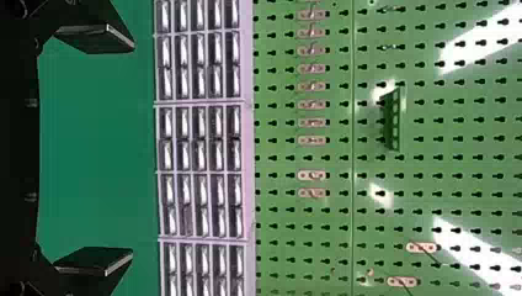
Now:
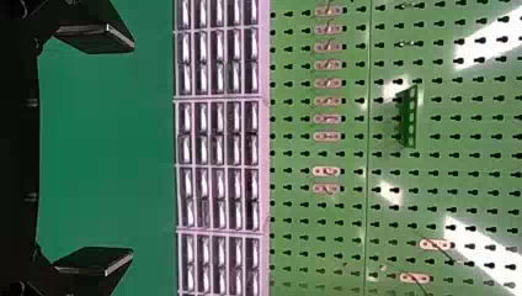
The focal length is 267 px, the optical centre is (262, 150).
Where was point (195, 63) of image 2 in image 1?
[175, 67]
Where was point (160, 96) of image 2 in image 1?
[139, 101]
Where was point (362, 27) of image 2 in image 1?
[345, 31]
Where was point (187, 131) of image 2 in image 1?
[168, 136]
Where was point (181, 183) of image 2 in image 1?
[162, 190]
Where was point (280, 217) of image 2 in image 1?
[265, 223]
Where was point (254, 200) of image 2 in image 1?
[237, 206]
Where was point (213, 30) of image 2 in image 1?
[194, 33]
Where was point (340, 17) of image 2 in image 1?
[323, 21]
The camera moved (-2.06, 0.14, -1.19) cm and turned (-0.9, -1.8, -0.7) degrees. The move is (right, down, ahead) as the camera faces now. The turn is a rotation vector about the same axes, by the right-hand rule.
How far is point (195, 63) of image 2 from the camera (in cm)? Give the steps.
Same point in image 1: (175, 67)
Lens distortion: small
Corrected for the turn = (175, 67) rotated by (0.9, 1.8, 0.7) degrees = (185, 62)
Parallax in x = 185 - 195 = -10 px
Pixels from centre = 185 - 262 = -77 px
Depth = (focal length × move right - pixels from centre × move ahead) / parallax = (267 × (-2.06) - (-77) × (-1.19)) / (-10) = (-550.02 - 91.63) / (-10) = -641.65 / (-10) = 64.2 cm
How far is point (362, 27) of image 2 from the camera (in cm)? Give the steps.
Same point in image 1: (345, 31)
Lens distortion: small
Corrected for the turn = (345, 31) rotated by (0.9, 1.8, 0.7) degrees = (356, 26)
Parallax in x = 356 - 362 = -6 px, too small to triangulate
Depth ≈ 72.8 cm
